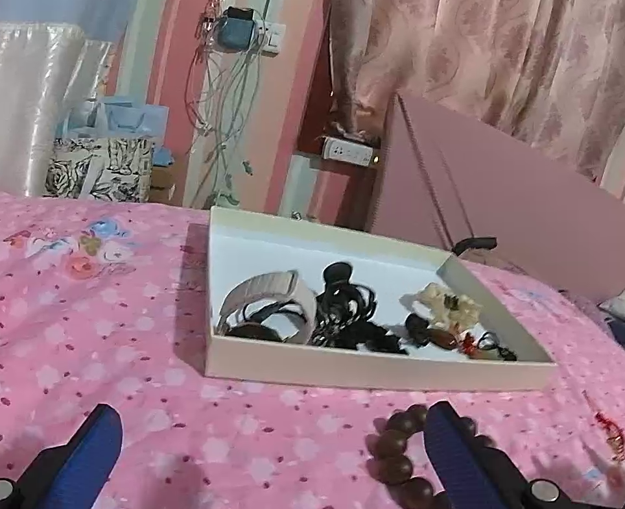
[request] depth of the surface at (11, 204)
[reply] 0.382 m
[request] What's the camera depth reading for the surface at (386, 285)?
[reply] 0.455 m
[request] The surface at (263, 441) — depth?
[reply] 0.208 m
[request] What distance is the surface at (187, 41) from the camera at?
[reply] 0.945 m
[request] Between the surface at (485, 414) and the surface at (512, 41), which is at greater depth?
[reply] the surface at (512, 41)
